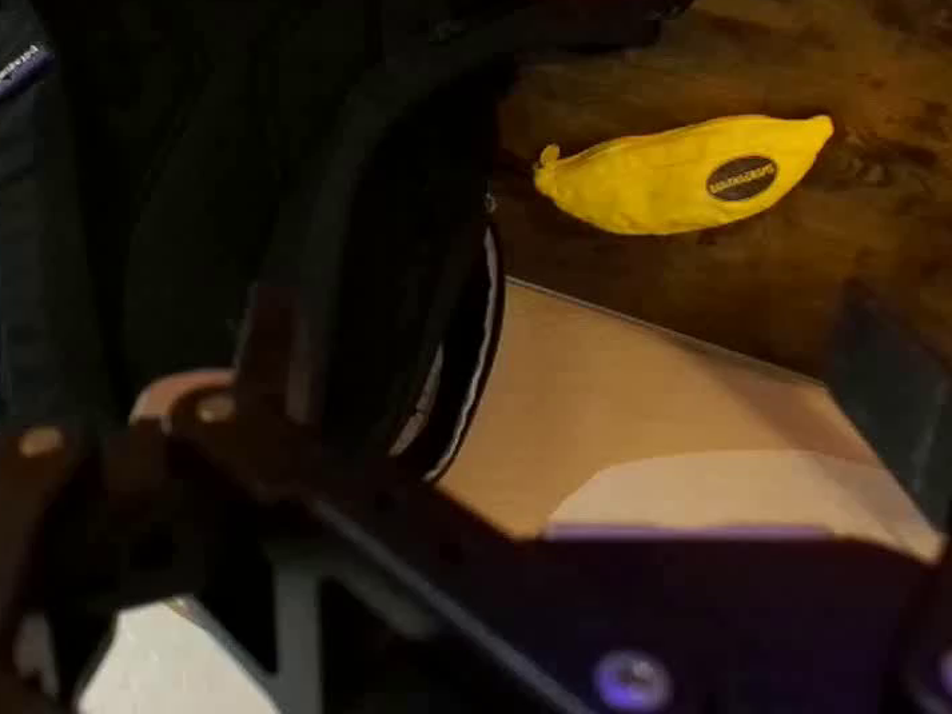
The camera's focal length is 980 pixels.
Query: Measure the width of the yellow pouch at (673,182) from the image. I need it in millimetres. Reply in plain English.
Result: Measured across, the yellow pouch at (673,182) comes to 75 millimetres.
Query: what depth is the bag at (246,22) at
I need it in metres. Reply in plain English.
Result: From where the picture was taken, the bag at (246,22) is about 0.678 metres away.
